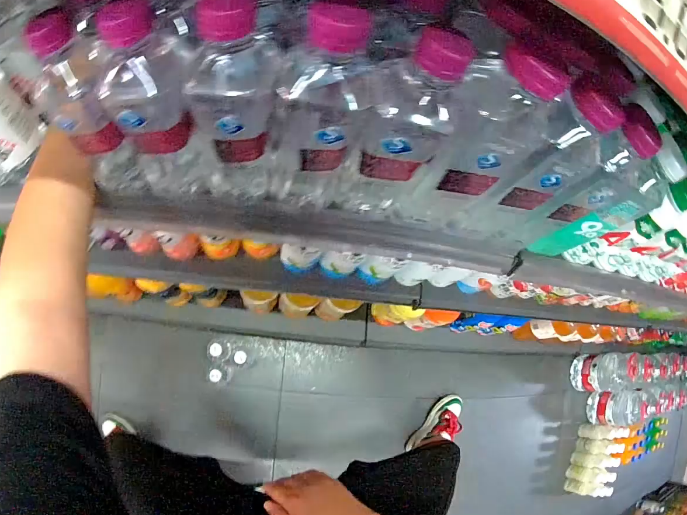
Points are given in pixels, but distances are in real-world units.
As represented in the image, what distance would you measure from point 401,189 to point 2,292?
323mm

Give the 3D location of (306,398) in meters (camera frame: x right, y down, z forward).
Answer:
(-0.107, 0.432, 1.043)

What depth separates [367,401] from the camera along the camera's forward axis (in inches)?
42.95

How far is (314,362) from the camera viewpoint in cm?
108.0

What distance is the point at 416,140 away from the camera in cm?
21.5

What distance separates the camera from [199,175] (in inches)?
11.00

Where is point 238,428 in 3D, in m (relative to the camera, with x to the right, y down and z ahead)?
(-0.309, 0.520, 0.970)

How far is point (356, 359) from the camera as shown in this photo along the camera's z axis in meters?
1.116

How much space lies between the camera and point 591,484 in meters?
0.980

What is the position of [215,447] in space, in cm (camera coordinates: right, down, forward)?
(-37.5, 57.7, 93.1)

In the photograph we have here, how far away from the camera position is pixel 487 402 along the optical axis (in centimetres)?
122.0

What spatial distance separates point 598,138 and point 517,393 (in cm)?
132.0

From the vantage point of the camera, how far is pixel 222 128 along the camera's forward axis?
207 millimetres

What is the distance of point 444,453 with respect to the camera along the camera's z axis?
65.1 cm
